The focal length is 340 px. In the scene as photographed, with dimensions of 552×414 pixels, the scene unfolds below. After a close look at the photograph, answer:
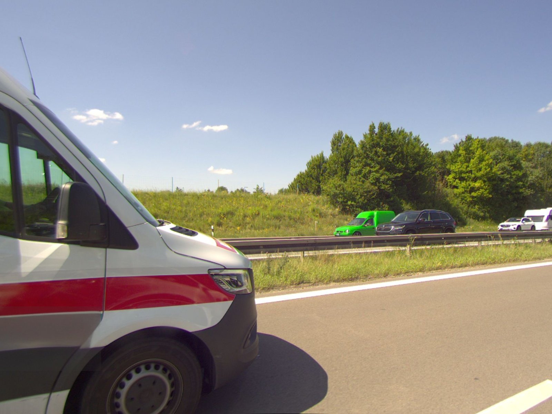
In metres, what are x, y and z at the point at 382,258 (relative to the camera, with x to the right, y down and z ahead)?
(2.93, 1.31, 8.71)

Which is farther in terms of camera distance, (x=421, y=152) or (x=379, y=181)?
(x=421, y=152)

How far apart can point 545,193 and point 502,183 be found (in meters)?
12.3

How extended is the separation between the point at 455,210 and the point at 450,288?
46855 mm

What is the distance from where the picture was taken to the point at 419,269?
326 inches

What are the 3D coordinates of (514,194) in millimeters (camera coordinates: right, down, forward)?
(41099, -2058, 55052)

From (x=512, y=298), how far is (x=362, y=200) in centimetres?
3449

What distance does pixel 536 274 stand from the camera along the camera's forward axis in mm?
7700

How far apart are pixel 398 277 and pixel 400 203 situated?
36604 millimetres

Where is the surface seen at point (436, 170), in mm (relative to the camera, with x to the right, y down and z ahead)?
(26874, -5638, 53527)

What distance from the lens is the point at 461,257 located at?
9.54 m

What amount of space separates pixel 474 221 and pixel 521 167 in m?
15.4

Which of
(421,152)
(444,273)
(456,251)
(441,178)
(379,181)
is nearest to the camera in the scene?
(444,273)

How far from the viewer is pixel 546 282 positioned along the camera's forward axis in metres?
6.87

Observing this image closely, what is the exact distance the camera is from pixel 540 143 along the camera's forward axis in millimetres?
58615

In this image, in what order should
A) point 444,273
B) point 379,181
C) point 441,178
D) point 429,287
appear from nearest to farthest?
1. point 429,287
2. point 444,273
3. point 379,181
4. point 441,178

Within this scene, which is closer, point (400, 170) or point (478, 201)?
point (400, 170)

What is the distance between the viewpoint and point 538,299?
552cm

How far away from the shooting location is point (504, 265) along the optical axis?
905 centimetres

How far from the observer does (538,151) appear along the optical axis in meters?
58.0

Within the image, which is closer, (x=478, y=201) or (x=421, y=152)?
(x=421, y=152)

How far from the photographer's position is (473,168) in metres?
49.7

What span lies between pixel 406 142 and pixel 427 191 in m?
7.10
